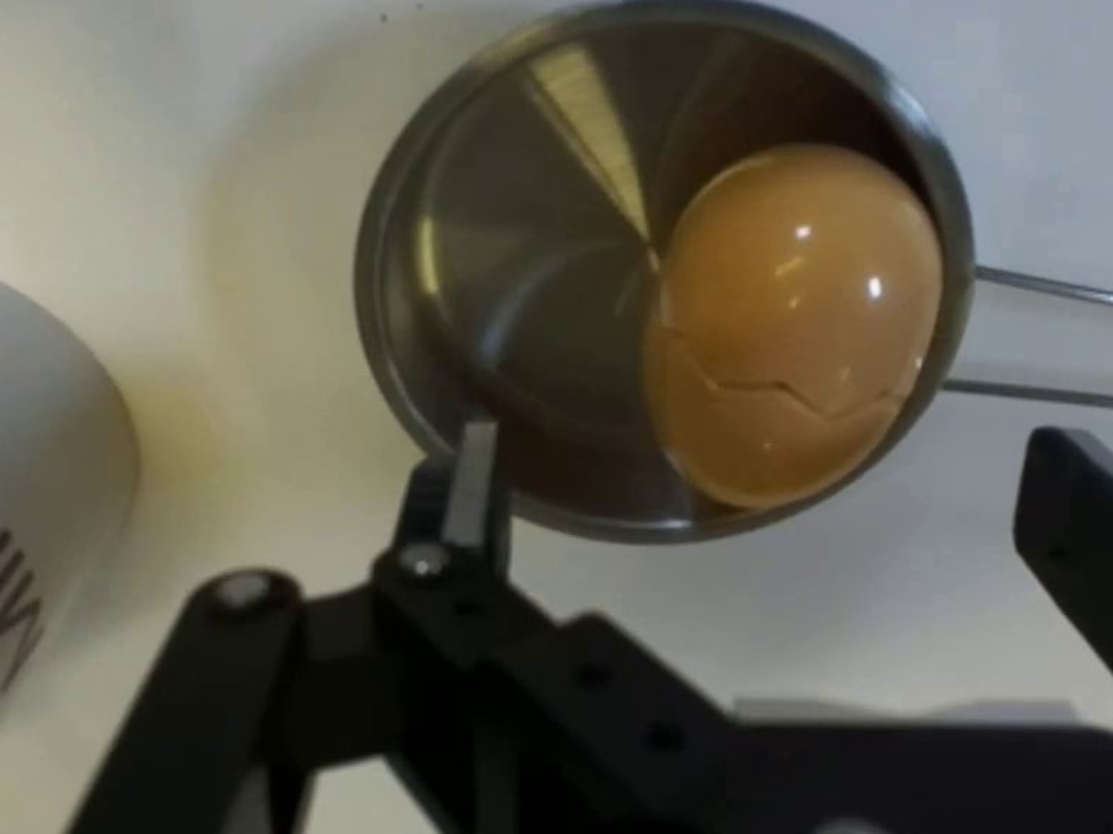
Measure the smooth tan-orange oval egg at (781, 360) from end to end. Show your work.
True span ≈ 5.7 cm
Endpoints: (746, 506), (833, 148)
Span in the image = √((833 - 746)² + (506 - 148)²) = 368 px
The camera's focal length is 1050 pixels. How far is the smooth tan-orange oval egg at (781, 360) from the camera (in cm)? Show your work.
Distance = focal length · true span / span in the image = 1050 · 5.7 / 368 = 16.3 cm
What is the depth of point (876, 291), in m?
0.15
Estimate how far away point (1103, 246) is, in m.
0.18
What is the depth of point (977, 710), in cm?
23.9
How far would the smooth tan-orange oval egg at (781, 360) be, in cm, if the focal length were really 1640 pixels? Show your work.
Distance = focal length · true span / span in the image = 1640 · 5.7 / 368 = 25.4 cm
